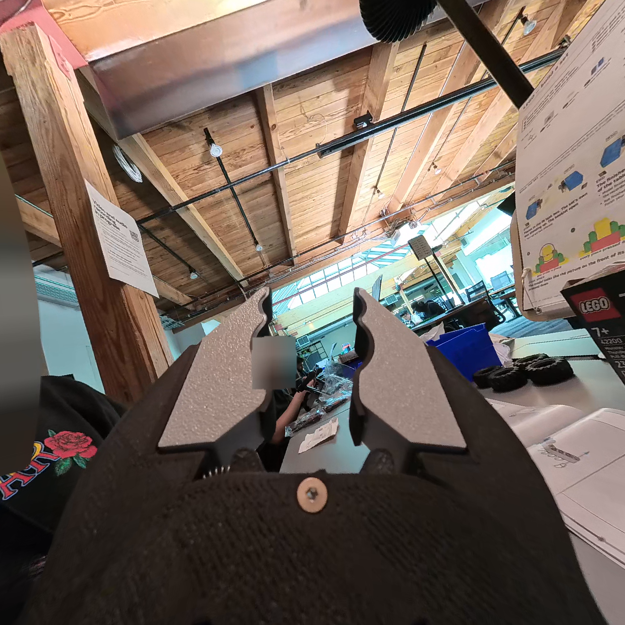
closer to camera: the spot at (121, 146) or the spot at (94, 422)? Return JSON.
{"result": "spot at (94, 422)"}

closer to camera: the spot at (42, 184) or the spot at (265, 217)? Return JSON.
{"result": "spot at (42, 184)"}

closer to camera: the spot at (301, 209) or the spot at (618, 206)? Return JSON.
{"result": "spot at (618, 206)"}

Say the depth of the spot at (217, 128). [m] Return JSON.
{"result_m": 2.6}

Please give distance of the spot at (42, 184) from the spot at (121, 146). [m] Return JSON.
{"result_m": 1.0}

